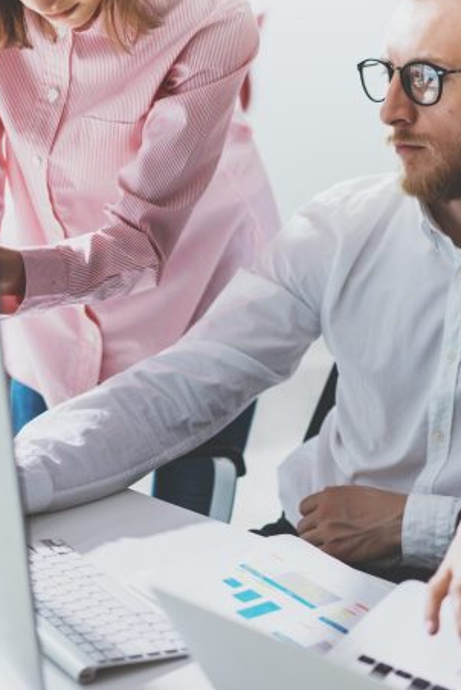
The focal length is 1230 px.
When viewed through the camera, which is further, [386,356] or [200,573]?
[386,356]

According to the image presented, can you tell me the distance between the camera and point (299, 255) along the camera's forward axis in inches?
64.4

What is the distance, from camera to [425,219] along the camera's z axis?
1558mm

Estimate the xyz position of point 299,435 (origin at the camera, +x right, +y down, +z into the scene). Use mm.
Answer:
(195, 255, 3454)

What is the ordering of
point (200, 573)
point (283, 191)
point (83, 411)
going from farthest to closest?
point (283, 191) → point (83, 411) → point (200, 573)

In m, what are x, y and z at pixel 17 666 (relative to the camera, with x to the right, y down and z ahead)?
(-0.14, 0.20, 0.79)

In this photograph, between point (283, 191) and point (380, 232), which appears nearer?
point (380, 232)

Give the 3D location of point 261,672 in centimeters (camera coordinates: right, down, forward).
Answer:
(2, 21, 79)

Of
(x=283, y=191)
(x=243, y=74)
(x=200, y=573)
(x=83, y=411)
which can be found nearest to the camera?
(x=200, y=573)

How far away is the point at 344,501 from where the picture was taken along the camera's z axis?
1.44m

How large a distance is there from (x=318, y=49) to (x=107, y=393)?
260 cm

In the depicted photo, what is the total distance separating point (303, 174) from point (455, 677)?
3.14 m

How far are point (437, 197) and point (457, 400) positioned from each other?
0.26 m

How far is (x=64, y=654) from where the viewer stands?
3.30 ft

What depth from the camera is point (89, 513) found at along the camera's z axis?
4.38 ft

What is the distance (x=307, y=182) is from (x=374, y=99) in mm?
2395

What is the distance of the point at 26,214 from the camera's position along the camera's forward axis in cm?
192

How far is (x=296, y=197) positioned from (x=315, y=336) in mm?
2379

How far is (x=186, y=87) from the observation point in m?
1.68

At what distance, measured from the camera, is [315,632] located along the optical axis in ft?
3.53

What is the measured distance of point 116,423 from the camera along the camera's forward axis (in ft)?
4.66

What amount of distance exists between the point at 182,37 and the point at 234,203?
0.33 metres
